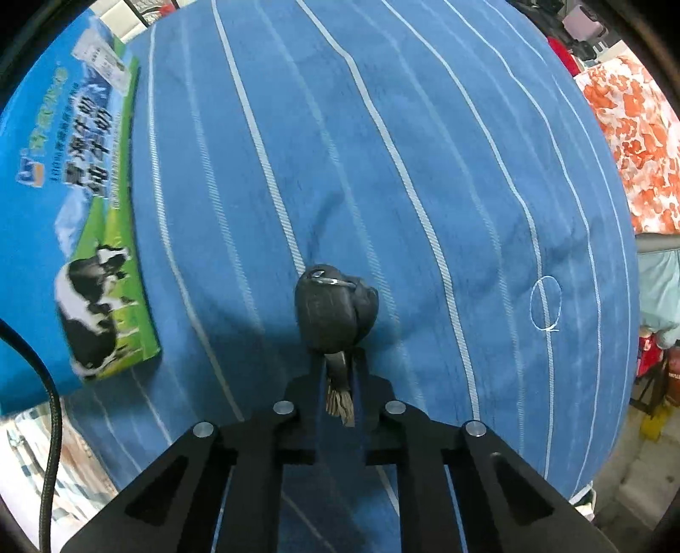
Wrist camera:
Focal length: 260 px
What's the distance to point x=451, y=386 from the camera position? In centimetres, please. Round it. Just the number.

13

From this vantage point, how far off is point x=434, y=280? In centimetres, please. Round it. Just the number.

13

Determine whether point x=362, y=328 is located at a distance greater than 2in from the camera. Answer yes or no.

Yes

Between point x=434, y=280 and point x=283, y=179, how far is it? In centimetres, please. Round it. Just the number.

9

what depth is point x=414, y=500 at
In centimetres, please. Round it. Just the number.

4

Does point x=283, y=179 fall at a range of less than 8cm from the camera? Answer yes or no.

No

